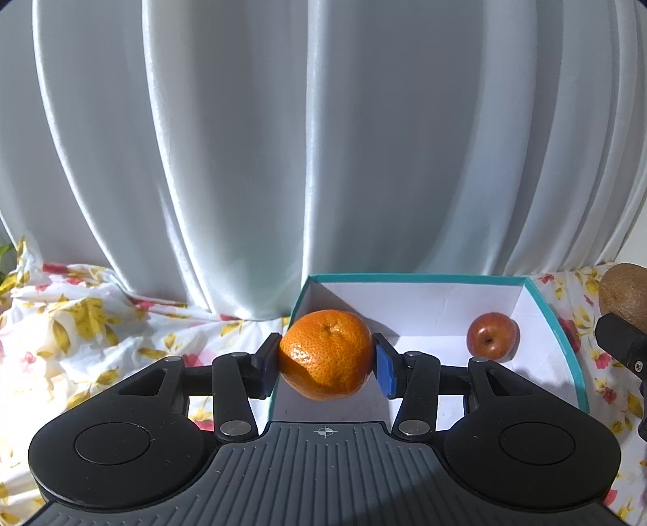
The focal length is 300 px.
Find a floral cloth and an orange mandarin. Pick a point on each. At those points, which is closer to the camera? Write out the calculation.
Floral cloth: pixel (81, 324), depth ≈ 31.2 cm
Orange mandarin: pixel (326, 354), depth ≈ 11.4 cm
Compare the depths: 11.4 < 31.2
Answer: orange mandarin
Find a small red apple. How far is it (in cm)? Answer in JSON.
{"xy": [492, 334], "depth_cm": 32.4}
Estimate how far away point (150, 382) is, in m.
0.08
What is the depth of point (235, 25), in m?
0.21
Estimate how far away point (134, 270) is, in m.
0.39
